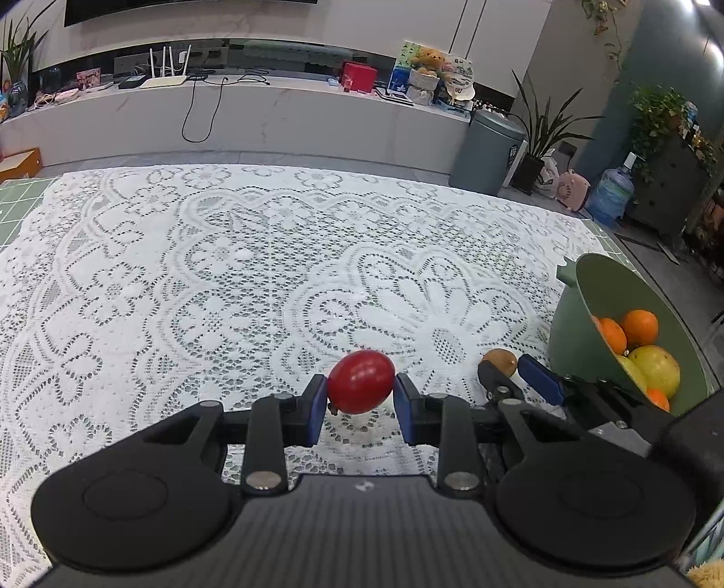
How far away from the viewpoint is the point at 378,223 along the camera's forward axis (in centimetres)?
35.9

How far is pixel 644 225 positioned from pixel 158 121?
3.49 m

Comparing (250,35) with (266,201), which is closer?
(266,201)

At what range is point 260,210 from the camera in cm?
33.0

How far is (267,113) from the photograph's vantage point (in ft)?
3.94

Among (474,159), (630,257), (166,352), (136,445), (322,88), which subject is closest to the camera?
(136,445)

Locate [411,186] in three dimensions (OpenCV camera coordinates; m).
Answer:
(0.066, -0.160, 0.448)

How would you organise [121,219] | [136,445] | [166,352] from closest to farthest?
[136,445]
[166,352]
[121,219]

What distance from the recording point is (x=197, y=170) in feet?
1.19

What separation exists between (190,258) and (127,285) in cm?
6.1

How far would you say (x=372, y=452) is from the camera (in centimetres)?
18.9

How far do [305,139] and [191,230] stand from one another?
1.23 meters

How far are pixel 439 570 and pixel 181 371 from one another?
0.20m

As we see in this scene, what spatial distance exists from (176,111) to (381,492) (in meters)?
1.52

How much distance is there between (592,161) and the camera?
6.343ft

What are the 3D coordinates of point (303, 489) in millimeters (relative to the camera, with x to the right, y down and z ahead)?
(-12, 37, 58)

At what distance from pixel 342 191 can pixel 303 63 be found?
1.40 metres

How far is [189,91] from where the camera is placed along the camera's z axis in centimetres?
103.0

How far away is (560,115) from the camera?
4.656 ft

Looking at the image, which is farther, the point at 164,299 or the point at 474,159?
the point at 474,159

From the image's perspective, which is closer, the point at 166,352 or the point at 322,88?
the point at 166,352

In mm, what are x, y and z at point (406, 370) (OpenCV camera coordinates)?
(31, 49, 237)

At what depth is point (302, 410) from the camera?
108mm
